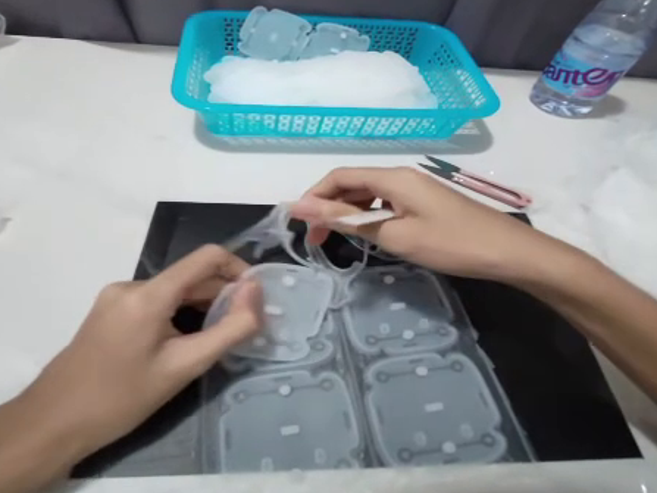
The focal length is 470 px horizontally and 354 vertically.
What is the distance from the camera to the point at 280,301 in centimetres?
29.1

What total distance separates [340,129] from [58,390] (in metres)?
0.302

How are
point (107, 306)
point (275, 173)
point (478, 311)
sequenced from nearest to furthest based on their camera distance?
point (107, 306)
point (478, 311)
point (275, 173)

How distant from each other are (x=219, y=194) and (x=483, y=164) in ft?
0.794

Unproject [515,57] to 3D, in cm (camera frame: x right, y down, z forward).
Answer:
(22.3, -29.5, 51.1)

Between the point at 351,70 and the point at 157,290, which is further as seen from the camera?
the point at 351,70

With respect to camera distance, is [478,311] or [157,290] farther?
[478,311]

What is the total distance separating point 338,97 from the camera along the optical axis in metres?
0.420

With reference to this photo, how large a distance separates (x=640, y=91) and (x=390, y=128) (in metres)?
0.374

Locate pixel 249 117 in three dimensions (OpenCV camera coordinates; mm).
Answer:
(-65, -139, 367)

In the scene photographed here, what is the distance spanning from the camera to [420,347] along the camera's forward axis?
31.8 cm

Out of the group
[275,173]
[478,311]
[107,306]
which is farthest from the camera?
[275,173]

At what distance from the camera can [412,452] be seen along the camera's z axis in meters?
0.284

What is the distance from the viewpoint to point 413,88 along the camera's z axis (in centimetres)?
43.4

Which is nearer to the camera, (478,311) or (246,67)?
(478,311)

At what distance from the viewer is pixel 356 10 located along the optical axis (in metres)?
0.431

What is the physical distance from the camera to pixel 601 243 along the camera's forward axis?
1.242 ft

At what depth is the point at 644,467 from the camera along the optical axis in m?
0.301

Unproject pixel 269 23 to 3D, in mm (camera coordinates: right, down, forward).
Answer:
(-62, -304, 437)

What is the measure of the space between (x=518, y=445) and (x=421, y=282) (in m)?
0.124

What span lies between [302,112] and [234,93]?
98 mm

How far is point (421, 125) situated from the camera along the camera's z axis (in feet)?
1.323

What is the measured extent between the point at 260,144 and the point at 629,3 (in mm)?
371
